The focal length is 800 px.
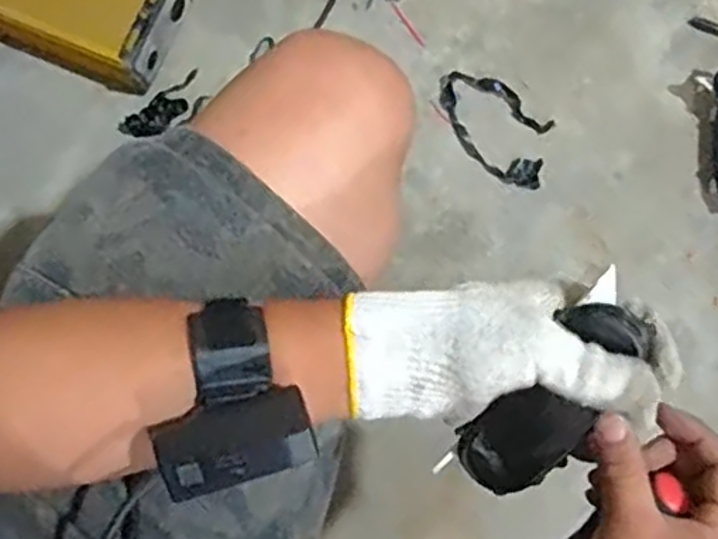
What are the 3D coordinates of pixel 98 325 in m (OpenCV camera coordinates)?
(-0.125, 0.027, 0.390)

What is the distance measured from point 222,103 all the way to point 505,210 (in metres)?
0.424

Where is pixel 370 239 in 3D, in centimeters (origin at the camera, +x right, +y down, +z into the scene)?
(0.7, -1.8, 48.0)

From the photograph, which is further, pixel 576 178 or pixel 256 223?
pixel 576 178

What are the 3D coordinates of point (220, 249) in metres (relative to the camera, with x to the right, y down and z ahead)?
(-0.075, -0.011, 0.437)

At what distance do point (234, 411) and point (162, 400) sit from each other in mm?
39

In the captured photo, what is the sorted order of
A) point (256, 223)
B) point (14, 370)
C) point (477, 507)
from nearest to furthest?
point (14, 370) → point (256, 223) → point (477, 507)

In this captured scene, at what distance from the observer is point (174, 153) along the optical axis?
46.0cm

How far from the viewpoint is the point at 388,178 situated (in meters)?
0.484

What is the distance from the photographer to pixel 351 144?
1.528ft

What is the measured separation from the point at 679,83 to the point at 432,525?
521 mm

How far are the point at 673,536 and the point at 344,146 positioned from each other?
0.268m

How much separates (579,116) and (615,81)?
0.182 feet

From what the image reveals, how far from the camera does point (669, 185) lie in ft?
2.719

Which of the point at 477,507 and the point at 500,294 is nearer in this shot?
the point at 500,294

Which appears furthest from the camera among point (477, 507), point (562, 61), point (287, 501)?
point (562, 61)

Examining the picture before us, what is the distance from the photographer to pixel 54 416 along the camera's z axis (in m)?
0.370

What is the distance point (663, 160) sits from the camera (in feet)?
2.729

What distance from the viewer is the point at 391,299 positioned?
401 millimetres

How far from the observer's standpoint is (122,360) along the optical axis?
380 mm

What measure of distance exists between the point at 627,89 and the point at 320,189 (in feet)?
1.683

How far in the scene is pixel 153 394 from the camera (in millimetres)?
384

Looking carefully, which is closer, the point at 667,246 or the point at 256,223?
the point at 256,223
